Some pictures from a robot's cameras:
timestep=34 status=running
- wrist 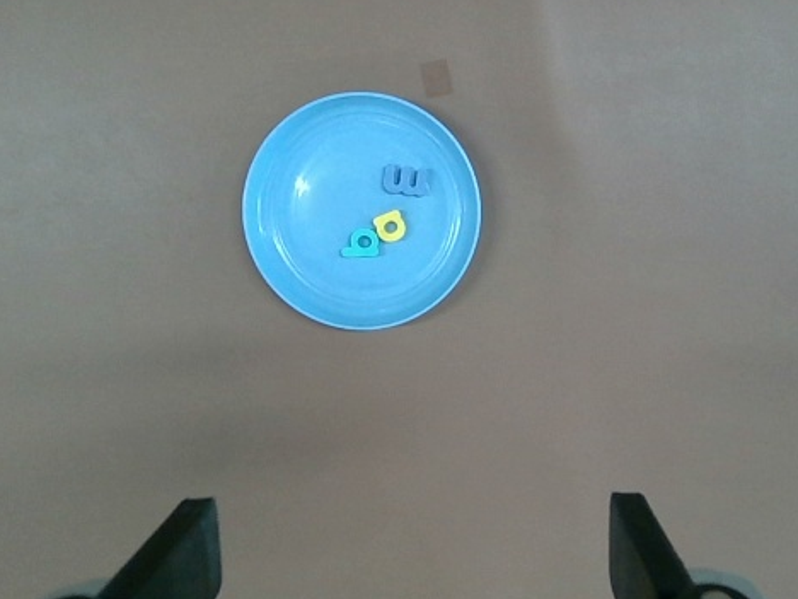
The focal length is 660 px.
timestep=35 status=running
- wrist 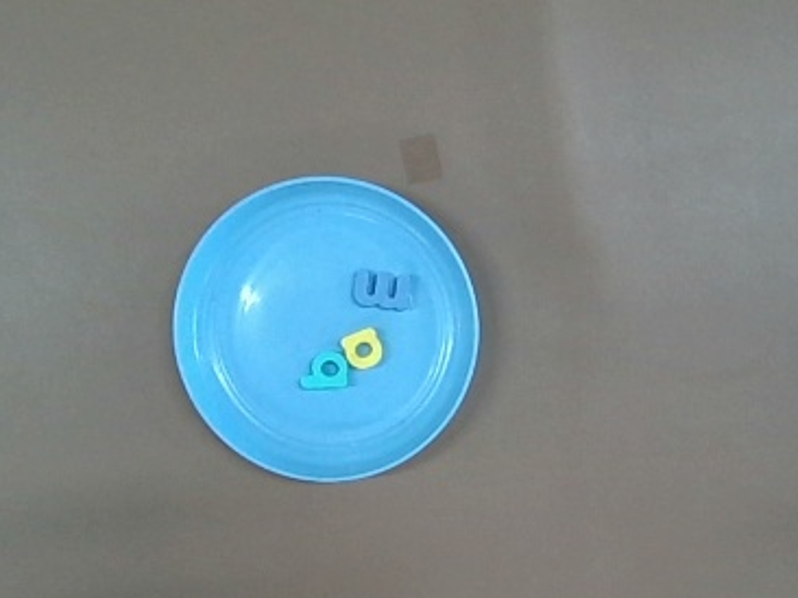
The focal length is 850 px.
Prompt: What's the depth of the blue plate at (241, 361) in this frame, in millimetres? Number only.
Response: 567

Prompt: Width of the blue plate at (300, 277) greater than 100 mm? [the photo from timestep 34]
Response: Yes.

